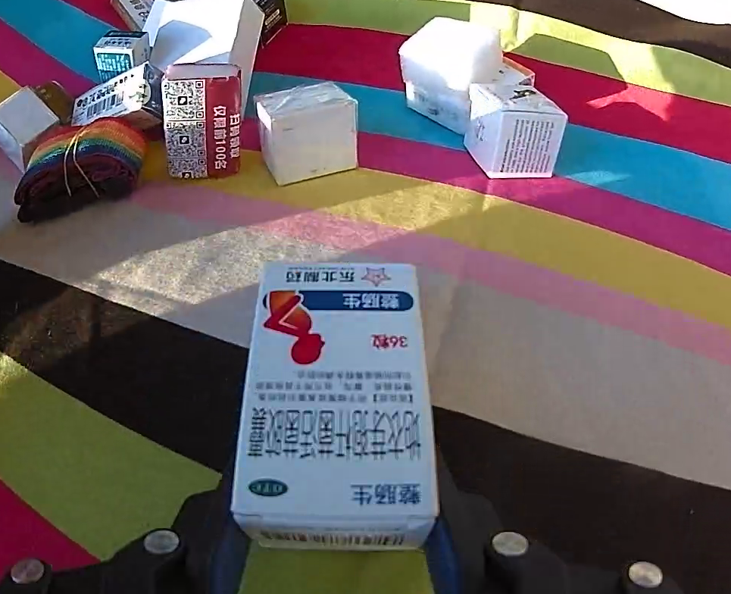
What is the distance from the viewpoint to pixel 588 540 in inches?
4.34

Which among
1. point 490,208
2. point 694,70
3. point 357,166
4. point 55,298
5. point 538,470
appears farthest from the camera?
point 694,70

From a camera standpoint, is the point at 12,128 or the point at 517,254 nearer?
the point at 517,254

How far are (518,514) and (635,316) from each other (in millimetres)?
103

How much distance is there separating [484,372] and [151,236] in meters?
0.159

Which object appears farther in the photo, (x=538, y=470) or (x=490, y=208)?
(x=490, y=208)

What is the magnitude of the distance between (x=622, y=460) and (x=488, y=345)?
6.2 centimetres

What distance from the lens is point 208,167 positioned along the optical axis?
0.753 feet

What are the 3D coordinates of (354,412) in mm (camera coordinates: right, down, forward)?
(-2, 24, 94)

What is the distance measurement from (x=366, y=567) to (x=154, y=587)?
0.065 meters

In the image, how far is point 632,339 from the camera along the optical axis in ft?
0.533

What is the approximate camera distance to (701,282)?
0.188 meters

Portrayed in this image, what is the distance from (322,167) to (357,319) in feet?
0.475

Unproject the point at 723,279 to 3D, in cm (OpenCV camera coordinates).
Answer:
(18.6, -1.4, 19.0)

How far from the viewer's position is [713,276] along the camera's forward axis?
19.1 cm

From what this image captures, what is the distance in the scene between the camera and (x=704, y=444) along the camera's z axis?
0.426 ft

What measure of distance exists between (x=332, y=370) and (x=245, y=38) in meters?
0.259

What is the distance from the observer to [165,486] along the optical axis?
0.122 metres

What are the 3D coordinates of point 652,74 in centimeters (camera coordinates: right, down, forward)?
(22.2, -17.5, 27.9)

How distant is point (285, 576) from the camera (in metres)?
0.105

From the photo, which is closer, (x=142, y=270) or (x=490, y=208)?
(x=142, y=270)

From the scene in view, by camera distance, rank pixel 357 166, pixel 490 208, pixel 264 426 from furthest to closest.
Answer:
pixel 357 166 → pixel 490 208 → pixel 264 426

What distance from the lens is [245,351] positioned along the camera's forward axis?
0.156 metres
